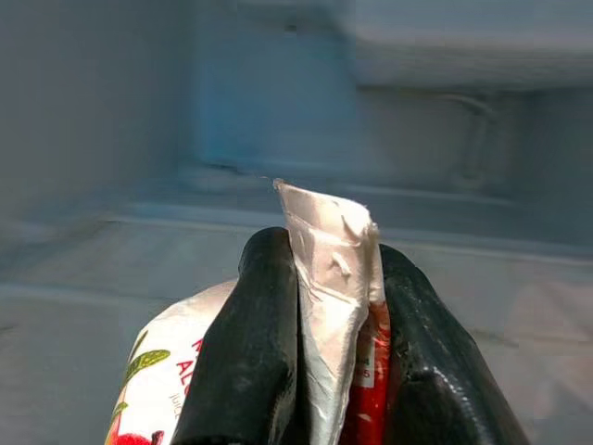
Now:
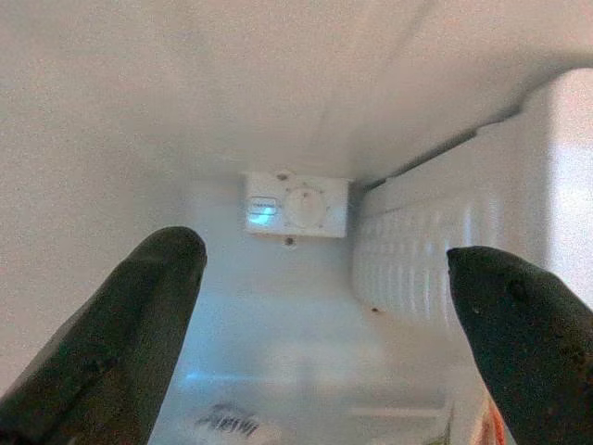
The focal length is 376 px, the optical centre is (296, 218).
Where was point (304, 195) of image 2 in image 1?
out of view
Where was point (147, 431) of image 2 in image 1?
on the gripper
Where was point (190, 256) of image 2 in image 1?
on the gripper
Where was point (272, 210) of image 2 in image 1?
out of view
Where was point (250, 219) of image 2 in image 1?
out of view
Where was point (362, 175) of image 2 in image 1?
out of view
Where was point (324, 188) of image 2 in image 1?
out of view
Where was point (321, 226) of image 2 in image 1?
out of view
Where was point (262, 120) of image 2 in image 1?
out of view
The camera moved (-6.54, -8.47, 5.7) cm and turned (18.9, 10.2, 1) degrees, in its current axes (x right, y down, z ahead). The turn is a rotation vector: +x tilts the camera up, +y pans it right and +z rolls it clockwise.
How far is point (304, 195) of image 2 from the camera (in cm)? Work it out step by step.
Match in image 1: out of view, so can't triangulate
Depth by eye ≈ 28.4 cm
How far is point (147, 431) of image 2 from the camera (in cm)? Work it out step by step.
Match in image 1: it moves with the camera, so can't triangulate
Depth by eye ≈ 7.0 cm
